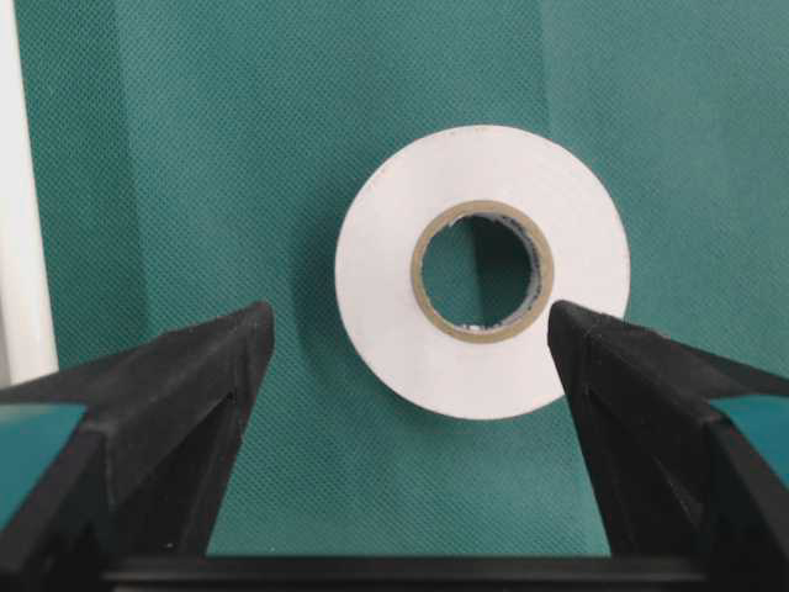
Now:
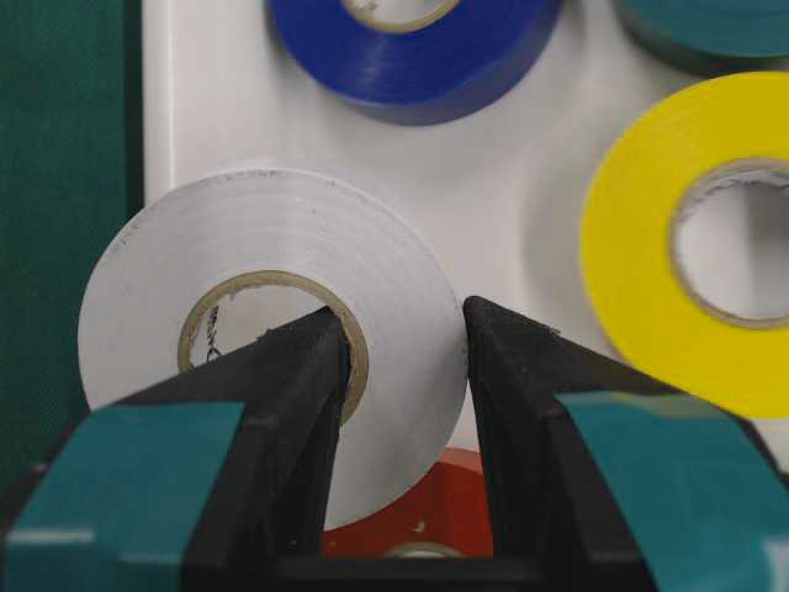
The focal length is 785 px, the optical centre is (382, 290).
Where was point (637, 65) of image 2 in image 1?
out of view
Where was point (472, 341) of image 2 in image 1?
on the gripper
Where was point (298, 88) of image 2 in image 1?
out of view
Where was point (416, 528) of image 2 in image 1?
out of view
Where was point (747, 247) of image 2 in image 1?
out of view
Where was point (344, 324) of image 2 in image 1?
moved
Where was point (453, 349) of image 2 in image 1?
moved
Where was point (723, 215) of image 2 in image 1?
out of view
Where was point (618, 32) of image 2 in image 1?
out of view
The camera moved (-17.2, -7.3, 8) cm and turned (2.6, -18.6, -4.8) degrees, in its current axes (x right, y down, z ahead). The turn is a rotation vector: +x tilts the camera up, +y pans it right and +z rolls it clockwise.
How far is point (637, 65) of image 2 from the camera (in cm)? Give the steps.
Match in image 1: out of view, so can't triangulate
Estimated depth ≈ 19.1 cm
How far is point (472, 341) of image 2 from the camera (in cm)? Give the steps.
Match in image 1: it moves with the camera, so can't triangulate
Estimated depth ≈ 14.5 cm
